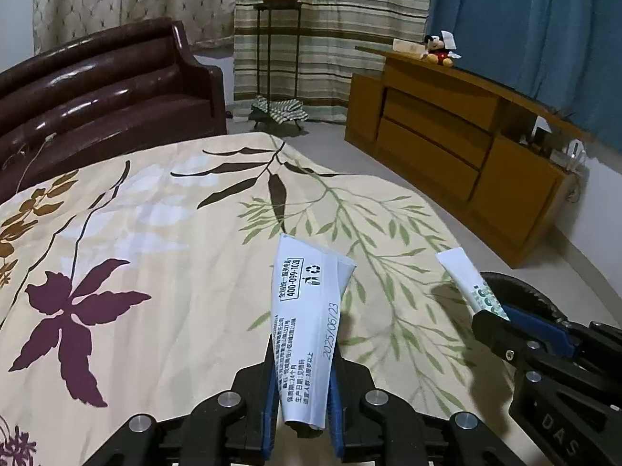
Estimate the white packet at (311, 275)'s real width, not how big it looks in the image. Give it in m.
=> 0.024
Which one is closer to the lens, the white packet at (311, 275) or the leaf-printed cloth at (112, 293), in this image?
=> white packet
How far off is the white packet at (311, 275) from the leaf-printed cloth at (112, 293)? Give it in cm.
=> 15.1
